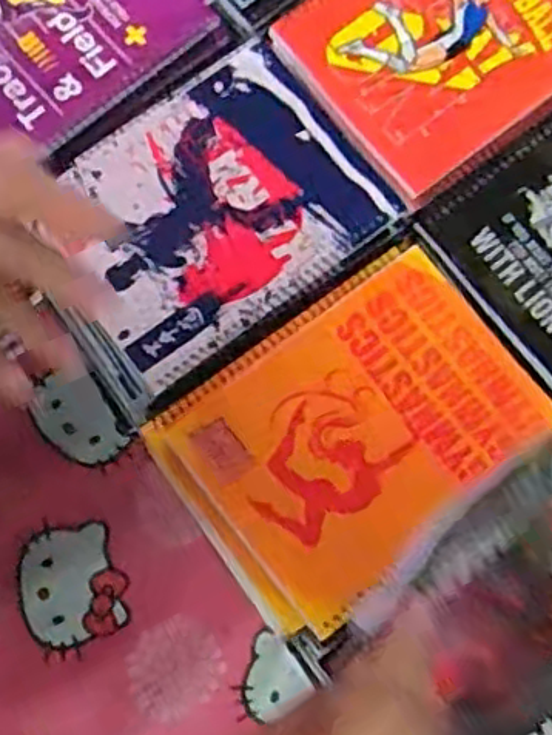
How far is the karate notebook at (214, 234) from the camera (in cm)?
55.0
